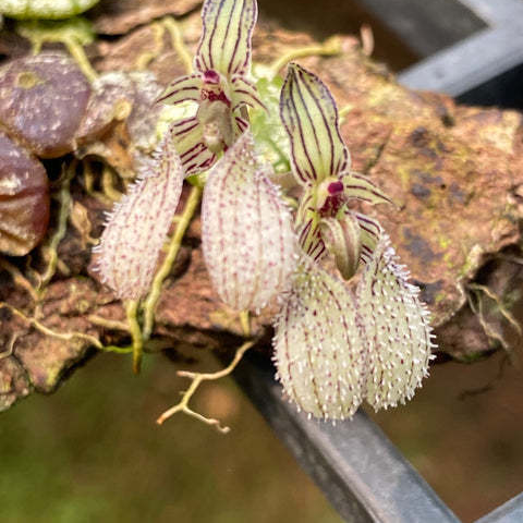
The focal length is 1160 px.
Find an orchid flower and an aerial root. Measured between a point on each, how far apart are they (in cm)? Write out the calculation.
Orchid flower: at (323, 296), depth: about 6.5 cm
Aerial root: at (195, 386), depth: about 8.1 cm
Gap in the image plane: about 1.1 cm
Depth gap = 8.1 - 6.5 = 1.6 cm
Straight-line distance = sqrt(gap in the image plane^2 + depth gap^2) = sqrt(1.1^2 + 1.6^2) = 1.9 cm
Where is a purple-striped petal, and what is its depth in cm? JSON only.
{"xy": [245, 230], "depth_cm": 6.2}
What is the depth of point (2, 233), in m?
0.079
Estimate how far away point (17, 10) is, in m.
0.089
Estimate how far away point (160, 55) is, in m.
0.093
